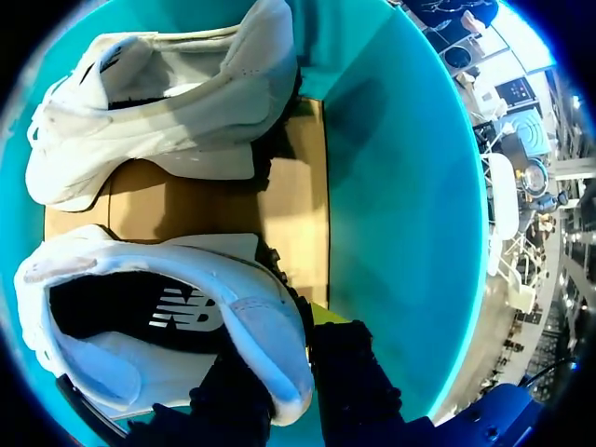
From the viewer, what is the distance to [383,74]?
8.8cm

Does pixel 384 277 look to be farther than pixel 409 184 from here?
Yes

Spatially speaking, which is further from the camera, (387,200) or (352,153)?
(352,153)

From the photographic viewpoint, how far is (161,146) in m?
0.083

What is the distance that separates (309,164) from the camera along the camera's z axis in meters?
0.173

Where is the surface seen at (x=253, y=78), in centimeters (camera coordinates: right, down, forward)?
(-1.8, -6.3, 6.4)

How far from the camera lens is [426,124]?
7.0 centimetres

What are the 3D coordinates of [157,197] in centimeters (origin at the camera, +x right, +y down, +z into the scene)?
(-11.8, -2.6, 13.6)

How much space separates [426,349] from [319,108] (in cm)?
21.9

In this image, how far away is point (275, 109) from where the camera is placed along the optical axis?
94 mm

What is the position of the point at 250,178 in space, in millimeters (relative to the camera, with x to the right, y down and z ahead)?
(-38, -42, 159)

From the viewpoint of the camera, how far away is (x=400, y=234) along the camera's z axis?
9.5 cm

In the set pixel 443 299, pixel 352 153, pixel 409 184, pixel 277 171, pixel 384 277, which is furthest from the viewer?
pixel 277 171

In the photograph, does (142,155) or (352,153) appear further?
(352,153)

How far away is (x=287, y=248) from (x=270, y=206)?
3.8 centimetres

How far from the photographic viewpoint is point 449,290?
62mm

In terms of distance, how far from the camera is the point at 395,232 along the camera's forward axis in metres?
0.098

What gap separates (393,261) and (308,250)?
8.4 centimetres

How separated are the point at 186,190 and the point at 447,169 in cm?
17.5

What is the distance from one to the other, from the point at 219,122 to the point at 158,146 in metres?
0.038

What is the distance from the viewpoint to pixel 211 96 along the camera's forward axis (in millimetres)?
64

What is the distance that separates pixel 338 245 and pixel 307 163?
7.8 cm

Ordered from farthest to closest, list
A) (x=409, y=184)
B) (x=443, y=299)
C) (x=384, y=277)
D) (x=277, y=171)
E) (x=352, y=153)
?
(x=277, y=171), (x=352, y=153), (x=384, y=277), (x=409, y=184), (x=443, y=299)
